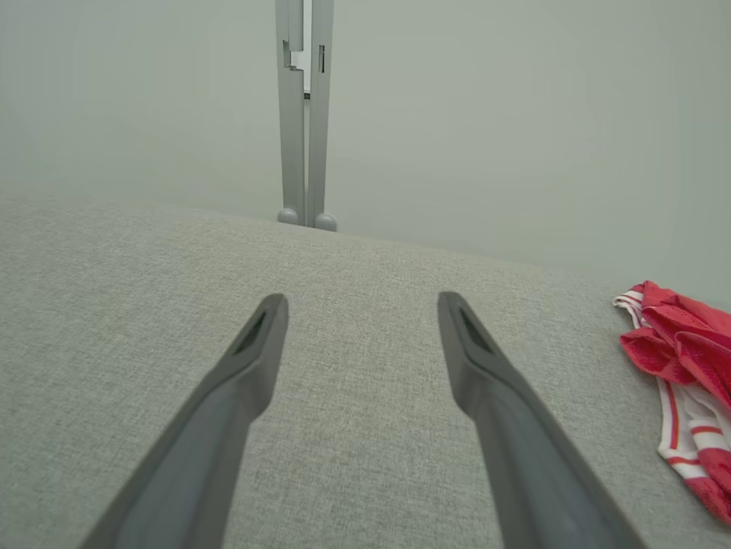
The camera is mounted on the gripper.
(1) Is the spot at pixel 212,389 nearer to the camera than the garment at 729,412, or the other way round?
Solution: It looks like the spot at pixel 212,389 is nearer.
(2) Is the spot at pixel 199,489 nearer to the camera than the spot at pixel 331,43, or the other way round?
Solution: It looks like the spot at pixel 199,489 is nearer.
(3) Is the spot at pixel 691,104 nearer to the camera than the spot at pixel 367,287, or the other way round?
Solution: It looks like the spot at pixel 367,287 is nearer.
